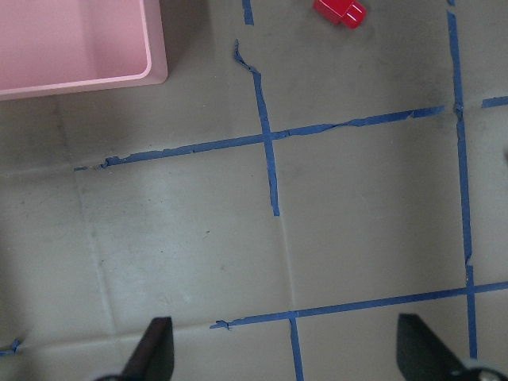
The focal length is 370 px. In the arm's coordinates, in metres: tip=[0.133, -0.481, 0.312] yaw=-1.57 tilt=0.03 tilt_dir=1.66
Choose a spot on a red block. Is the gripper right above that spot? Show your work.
Red block: at (350, 12)
Spot straight below the gripper: (273, 211)
Error right in the image ≈ 0.089 m
Error up in the image ≈ 0.232 m
Image right, in the arm's axes = (cos(yaw), sin(yaw)) = (cos(-1.57), sin(-1.57)) = (0.001, -1.000)
Image up, in the arm's axes = (-sin(yaw), cos(yaw)) = (1.000, 0.001)
Move = error right · image right + error up · image up = 0.089 · (0.001, -1.000) + 0.232 · (1.000, 0.001) = (0.232, -0.089) m
Target = tip + move = (0.133, -0.481) + (0.232, -0.089) = (0.365, -0.570) m
Distance to move = √(0.232² + (-0.089)²) = 0.248 m
Lined up (within 0.02 m)? 0.248 ≥ 0.02, so no
